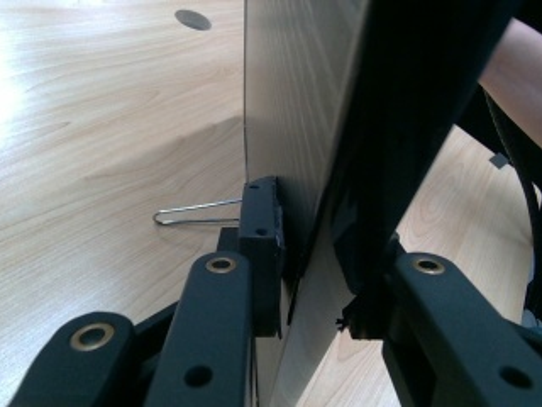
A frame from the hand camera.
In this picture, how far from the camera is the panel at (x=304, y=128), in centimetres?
7.7 centimetres from the camera.
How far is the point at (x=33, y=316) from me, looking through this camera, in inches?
8.0 inches or so.
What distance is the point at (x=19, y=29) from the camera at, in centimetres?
Its depth is about 34.5 centimetres.
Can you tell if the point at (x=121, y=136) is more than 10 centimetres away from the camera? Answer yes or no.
Yes
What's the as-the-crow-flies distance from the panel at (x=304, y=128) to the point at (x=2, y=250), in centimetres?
Around 22.7 centimetres.
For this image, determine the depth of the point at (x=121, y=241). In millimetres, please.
252 millimetres, roughly.
